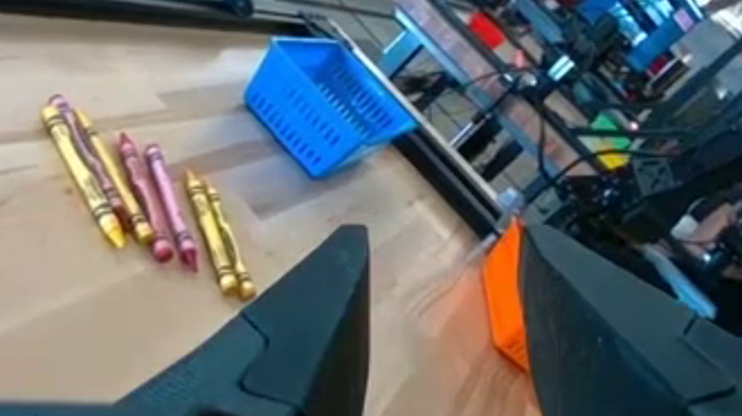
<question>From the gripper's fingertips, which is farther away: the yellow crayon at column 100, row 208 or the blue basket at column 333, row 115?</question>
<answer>the blue basket</answer>
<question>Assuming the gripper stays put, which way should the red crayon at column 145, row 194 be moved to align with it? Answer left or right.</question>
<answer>right</answer>
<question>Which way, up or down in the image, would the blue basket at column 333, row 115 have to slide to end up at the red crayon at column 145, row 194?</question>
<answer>down</answer>
